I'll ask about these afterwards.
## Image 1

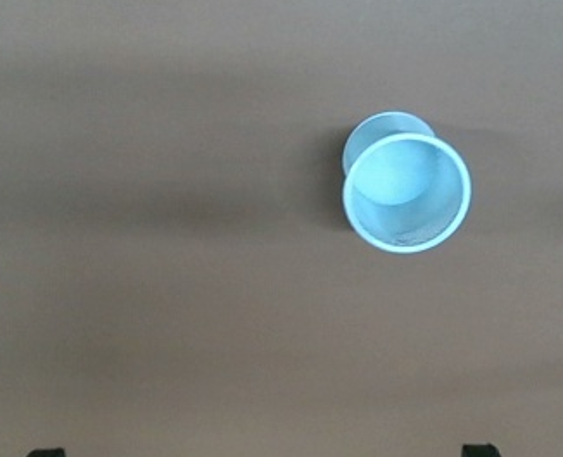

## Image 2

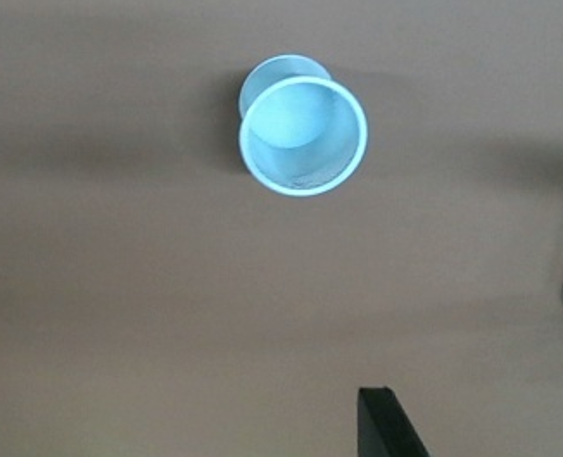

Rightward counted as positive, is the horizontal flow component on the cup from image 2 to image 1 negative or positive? positive
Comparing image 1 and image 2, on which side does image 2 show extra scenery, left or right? right
